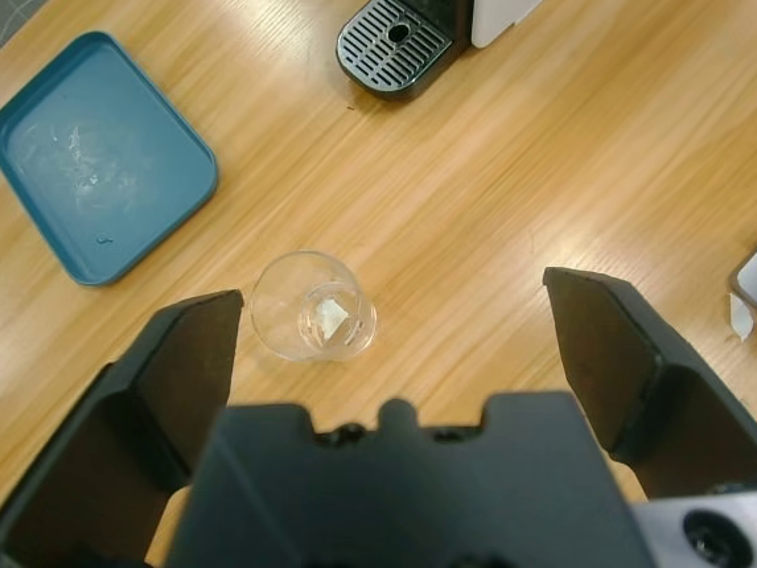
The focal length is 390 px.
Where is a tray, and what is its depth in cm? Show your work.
Position in the image: (95, 155)
Edge pixels: (32, 217), (166, 98)
Span in pixels = sqrt((166 - 32)**2 + (217 - 98)**2) = 179 px
True span ~ 17.1 cm
Distance = focal length * true span / span in pixels = 390 * 17.1 / 179 = 37.3 cm
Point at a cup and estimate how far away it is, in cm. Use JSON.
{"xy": [315, 305], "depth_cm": 33.1}
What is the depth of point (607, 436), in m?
0.088
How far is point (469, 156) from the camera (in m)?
0.333
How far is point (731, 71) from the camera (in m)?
0.315
